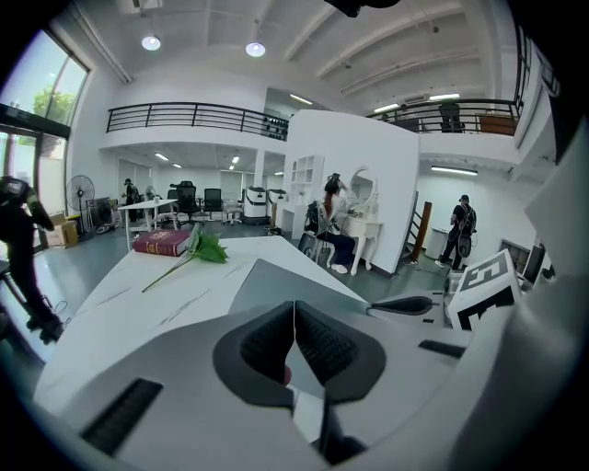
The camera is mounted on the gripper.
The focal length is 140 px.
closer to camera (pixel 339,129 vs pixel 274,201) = Pixel 339,129.
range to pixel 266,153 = 4.5 m.
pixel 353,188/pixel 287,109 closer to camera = Pixel 353,188.
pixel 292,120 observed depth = 4.1 m.
